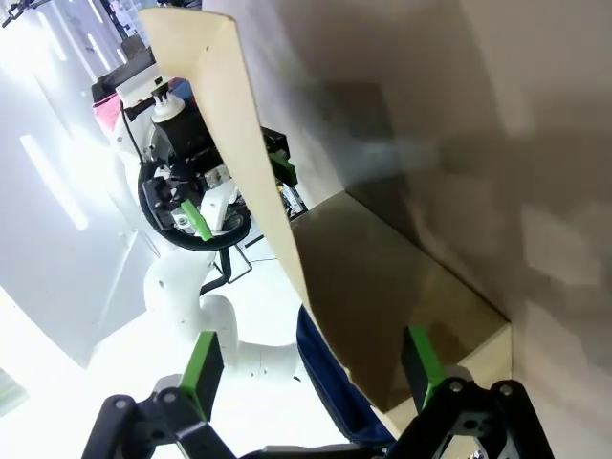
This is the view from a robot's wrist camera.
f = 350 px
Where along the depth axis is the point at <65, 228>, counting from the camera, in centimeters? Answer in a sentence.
The distance from the camera to the point at <65, 228> is 253.6 cm.

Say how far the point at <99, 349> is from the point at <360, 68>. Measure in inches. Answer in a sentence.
The point at <99, 349> and the point at <360, 68> are 98.7 in apart.

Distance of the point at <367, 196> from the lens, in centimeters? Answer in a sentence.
The point at <367, 196> lies at roughly 29.8 cm from the camera.

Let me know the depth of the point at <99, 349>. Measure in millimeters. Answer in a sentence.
The camera sees the point at <99, 349> at a depth of 2011 mm.

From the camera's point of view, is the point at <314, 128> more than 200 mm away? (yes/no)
Yes.

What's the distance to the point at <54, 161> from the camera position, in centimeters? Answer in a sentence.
The camera sees the point at <54, 161> at a depth of 275.9 cm.

